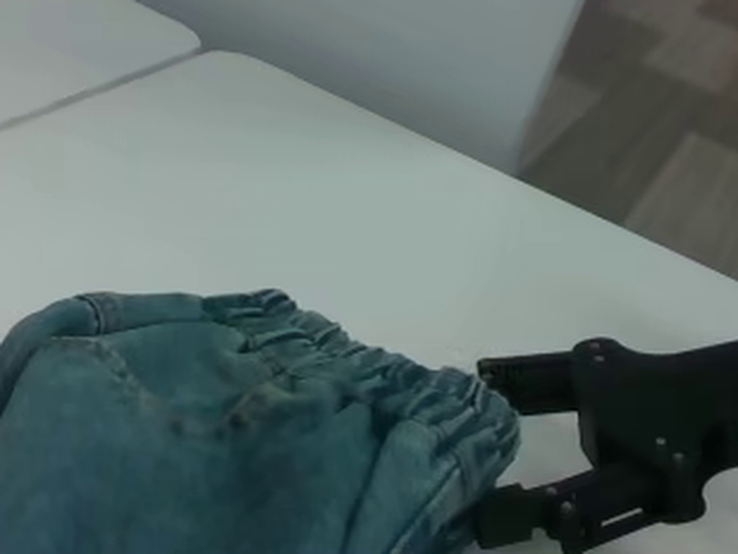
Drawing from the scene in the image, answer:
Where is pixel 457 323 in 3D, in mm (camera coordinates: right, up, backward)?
(41, -22, -678)

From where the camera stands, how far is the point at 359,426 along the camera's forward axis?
0.501m

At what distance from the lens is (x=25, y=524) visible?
16.11 inches

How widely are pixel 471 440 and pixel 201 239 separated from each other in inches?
8.09

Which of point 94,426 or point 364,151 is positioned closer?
point 94,426

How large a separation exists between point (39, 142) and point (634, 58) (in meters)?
3.056

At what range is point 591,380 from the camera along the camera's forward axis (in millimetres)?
516

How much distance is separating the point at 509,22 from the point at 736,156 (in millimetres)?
2419

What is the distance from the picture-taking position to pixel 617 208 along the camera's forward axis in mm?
2718

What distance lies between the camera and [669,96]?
3.429 meters

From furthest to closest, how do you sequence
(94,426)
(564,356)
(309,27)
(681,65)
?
(681,65) > (309,27) > (564,356) > (94,426)

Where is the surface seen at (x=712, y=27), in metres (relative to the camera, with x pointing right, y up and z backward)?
(0.952, 0.696, -4.112)

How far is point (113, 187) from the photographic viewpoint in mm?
683

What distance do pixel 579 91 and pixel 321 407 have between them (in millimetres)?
2833

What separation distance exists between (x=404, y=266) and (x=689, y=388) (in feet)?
0.760

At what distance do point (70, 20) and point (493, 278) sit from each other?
31.1 cm

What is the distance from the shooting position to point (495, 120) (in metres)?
0.908

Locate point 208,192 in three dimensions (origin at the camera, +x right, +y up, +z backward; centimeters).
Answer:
(-7.9, 4.2, -71.2)

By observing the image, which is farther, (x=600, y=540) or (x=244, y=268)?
(x=244, y=268)

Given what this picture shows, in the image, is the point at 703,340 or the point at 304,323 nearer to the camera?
the point at 304,323

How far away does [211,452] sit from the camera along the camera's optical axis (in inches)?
18.72

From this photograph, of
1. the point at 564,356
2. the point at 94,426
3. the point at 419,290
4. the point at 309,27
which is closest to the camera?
the point at 94,426

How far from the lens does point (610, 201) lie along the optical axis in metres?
2.741
